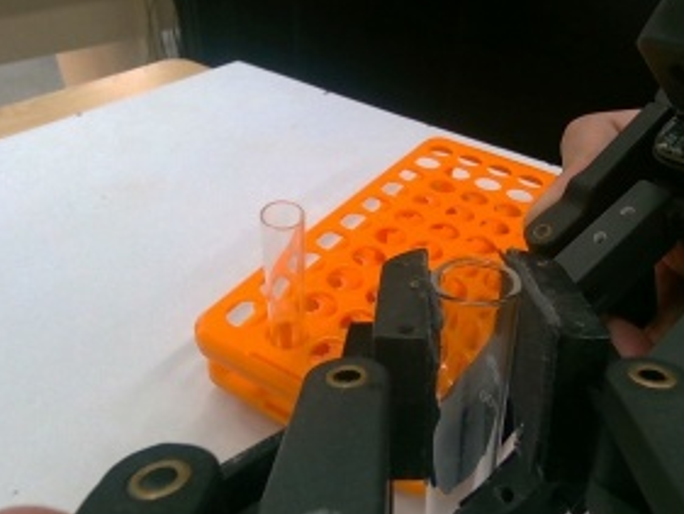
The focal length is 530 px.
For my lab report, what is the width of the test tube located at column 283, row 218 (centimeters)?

About 1.4 centimetres, judging by the image.

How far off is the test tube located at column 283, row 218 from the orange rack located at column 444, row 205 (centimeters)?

Best guess: 15.7 centimetres.

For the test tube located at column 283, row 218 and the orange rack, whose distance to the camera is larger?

That's the orange rack.

